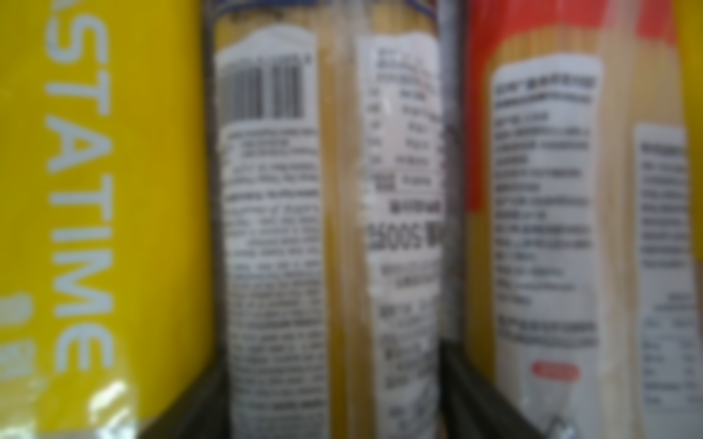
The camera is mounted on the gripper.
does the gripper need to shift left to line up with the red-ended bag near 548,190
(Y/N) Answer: N
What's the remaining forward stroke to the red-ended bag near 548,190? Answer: About 1.5 centimeters, forward only.
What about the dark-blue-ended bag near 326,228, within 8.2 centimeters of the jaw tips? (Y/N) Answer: Y
